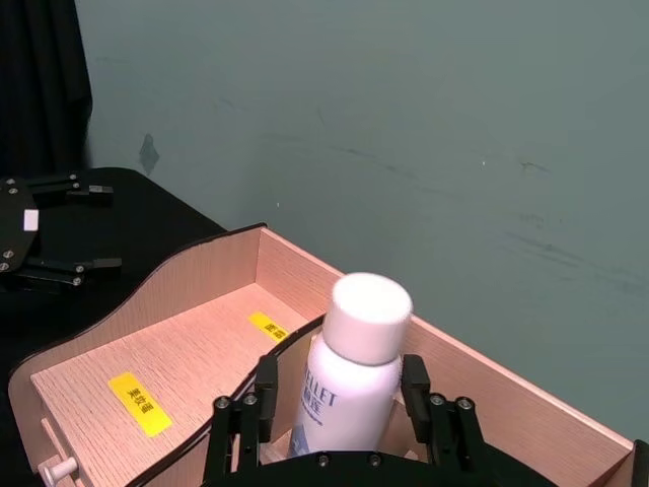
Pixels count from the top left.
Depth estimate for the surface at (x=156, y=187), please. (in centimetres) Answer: 70.8
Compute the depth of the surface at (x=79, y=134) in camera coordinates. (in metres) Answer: 0.863
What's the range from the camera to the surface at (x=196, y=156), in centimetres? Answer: 62.7
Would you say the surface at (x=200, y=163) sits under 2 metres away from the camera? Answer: Yes
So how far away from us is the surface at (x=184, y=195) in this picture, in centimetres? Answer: 68.0
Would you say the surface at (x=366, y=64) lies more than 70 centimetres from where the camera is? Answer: No
